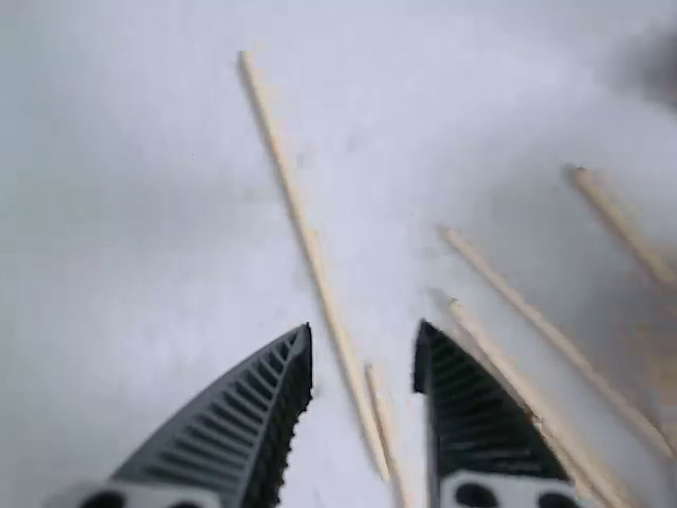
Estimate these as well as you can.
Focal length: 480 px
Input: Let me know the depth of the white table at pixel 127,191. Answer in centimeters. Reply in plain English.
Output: From the lens, the white table at pixel 127,191 is about 19.5 cm away.
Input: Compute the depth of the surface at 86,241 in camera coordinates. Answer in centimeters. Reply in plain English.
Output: The surface at 86,241 appears at a camera distance of 20.0 cm.
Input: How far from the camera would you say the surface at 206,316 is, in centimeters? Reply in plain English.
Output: Along the camera's viewing axis, the surface at 206,316 is 20.4 cm out.
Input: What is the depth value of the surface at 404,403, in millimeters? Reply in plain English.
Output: In camera coordinates, the surface at 404,403 has a depth of 208 mm.
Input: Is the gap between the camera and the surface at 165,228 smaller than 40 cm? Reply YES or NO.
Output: YES
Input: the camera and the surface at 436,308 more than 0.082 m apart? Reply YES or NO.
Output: YES
